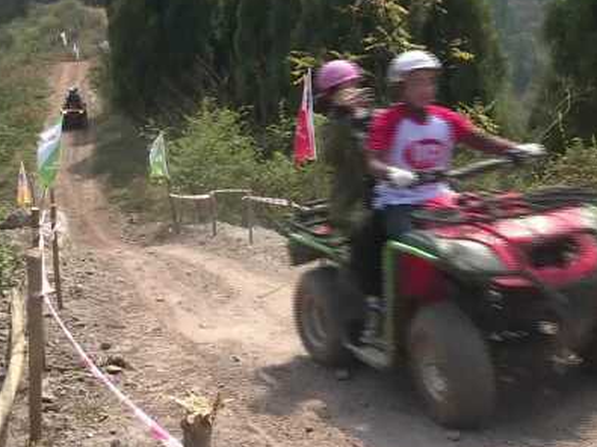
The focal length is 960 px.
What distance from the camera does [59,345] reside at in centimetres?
793

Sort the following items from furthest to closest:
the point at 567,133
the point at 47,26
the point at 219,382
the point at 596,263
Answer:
the point at 47,26, the point at 567,133, the point at 219,382, the point at 596,263

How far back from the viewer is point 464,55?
49.6ft

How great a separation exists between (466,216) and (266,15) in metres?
18.9

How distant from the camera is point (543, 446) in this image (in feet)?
17.1

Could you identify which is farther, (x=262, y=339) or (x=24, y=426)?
(x=262, y=339)

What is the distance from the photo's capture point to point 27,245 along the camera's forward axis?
15.1 metres

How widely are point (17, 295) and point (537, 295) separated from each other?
4.68 metres

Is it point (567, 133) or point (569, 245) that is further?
point (567, 133)

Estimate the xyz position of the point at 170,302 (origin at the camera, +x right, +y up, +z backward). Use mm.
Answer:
(-1348, -833, -10082)

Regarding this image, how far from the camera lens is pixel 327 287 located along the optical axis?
22.2 ft

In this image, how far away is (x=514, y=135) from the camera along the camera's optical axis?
16.9m

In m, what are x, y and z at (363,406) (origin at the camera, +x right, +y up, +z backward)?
(0.42, -1.18, -6.15)

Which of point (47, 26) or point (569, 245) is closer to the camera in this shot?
point (569, 245)

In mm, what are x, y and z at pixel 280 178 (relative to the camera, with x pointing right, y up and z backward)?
(-320, 789, -16980)

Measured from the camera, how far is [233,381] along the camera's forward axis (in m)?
7.00

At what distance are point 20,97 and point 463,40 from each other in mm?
19841

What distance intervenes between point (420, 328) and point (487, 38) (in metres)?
13.3

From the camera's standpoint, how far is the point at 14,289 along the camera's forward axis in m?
9.55

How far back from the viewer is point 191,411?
3.32m

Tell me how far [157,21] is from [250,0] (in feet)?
22.4

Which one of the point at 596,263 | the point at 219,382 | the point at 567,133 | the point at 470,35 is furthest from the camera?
the point at 470,35

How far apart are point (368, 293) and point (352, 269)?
7.6 inches
